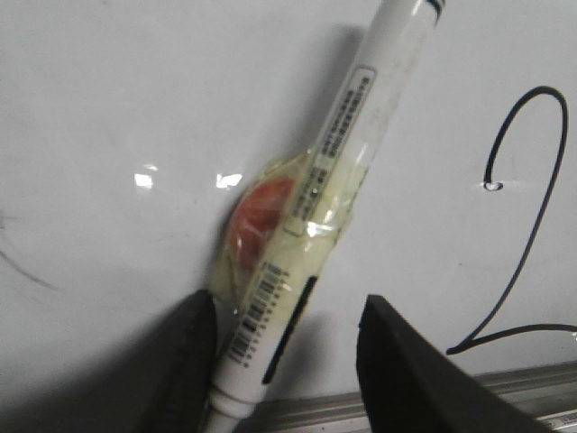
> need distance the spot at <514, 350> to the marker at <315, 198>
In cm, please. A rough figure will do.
11cm
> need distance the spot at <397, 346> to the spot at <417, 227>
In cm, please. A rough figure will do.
6cm
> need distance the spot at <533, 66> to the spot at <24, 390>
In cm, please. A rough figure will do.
17cm
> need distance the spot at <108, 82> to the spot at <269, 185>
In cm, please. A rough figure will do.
4cm
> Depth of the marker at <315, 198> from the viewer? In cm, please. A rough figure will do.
10cm
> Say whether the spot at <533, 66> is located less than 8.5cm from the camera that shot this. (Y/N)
N
